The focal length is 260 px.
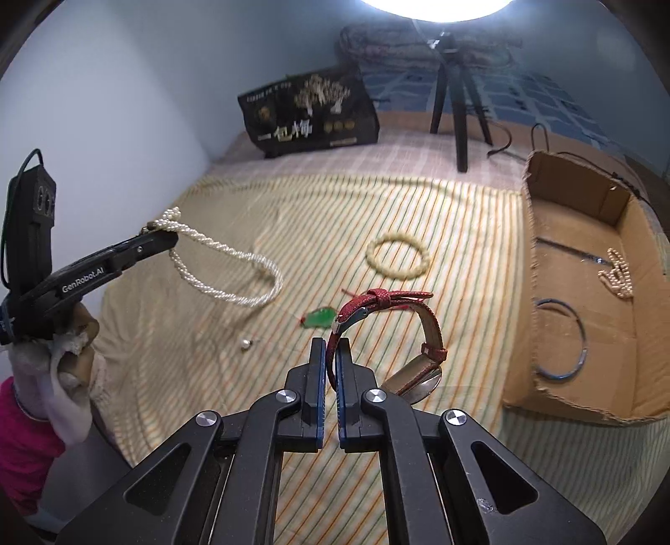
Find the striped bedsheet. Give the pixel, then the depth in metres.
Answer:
(377, 210), 0.291 metres

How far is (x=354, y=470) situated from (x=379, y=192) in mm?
297

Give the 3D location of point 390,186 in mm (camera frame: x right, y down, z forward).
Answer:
(78, -117, 307)

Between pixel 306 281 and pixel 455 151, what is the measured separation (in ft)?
0.992

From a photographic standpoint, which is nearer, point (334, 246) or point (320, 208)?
point (334, 246)

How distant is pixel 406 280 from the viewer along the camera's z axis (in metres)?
0.230

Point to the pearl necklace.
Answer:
[228,268]

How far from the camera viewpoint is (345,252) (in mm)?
269

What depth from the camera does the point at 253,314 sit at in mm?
258

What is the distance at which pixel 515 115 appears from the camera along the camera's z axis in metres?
0.399

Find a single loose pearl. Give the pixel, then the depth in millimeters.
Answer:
[246,345], 237 millimeters

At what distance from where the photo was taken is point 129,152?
36.0cm

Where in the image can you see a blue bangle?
(583,335)

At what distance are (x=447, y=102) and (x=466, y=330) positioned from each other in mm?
611

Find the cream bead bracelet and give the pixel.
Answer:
(398, 256)

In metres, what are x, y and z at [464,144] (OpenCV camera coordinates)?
(0.189, -0.188, 0.289)

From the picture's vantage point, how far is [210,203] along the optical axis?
16.54 inches

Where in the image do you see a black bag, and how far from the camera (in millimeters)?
[310, 113], 378 millimeters

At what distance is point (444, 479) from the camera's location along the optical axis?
5.2 centimetres

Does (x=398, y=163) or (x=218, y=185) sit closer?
(x=398, y=163)

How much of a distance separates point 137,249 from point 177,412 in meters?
0.177

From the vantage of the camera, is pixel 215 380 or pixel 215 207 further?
pixel 215 207

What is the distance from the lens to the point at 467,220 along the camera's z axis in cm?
24.6
